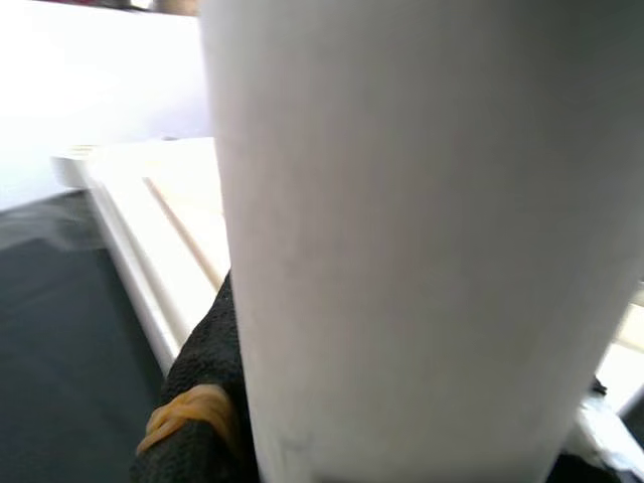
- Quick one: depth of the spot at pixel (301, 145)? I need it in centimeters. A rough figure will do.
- ~5 cm
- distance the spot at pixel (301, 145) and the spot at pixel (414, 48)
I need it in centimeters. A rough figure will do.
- ~2 cm
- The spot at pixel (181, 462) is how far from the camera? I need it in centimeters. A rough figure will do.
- ~6 cm
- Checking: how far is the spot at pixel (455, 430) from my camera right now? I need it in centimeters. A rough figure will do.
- ~6 cm
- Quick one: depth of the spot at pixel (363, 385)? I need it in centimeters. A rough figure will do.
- ~6 cm
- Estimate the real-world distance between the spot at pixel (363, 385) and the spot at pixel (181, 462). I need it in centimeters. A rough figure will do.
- ~3 cm
